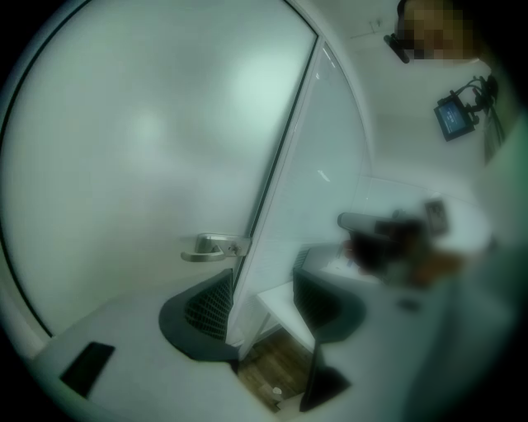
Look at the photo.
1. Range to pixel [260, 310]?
16.9 inches
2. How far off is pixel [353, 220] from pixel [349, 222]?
0.3 inches
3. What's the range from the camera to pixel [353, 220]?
7.3 inches
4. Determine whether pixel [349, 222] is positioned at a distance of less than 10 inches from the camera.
Yes
